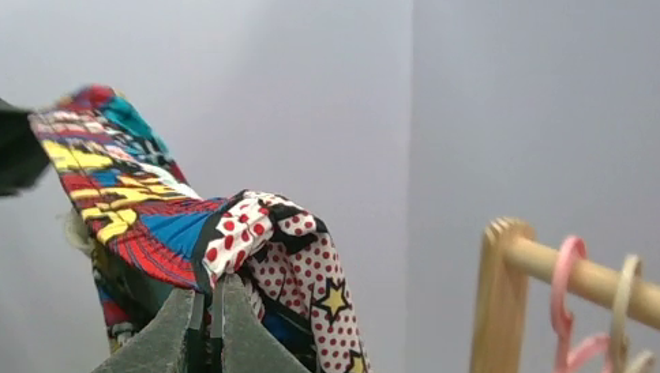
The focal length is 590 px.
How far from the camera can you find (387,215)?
113.8 centimetres

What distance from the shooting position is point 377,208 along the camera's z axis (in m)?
1.122

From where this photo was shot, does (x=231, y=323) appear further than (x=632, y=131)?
No

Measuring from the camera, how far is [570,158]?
0.861 metres

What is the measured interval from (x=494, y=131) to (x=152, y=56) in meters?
0.537

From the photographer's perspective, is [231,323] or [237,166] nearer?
[231,323]

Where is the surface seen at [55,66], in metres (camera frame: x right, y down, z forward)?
(-0.388, -0.172, 0.792)

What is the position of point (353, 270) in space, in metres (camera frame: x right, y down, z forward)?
(0.040, 0.157, 1.116)

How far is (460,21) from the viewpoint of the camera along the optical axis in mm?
997

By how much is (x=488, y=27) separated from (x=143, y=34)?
52.1 centimetres

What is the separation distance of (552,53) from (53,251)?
2.449 ft

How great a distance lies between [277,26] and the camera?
37.79 inches

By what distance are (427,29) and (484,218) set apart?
13.28 inches

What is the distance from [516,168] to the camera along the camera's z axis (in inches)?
37.05

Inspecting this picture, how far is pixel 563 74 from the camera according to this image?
2.808ft

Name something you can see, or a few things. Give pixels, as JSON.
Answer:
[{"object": "shorts", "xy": [162, 221]}]

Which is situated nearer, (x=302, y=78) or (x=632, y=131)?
(x=632, y=131)

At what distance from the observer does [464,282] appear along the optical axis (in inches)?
41.67
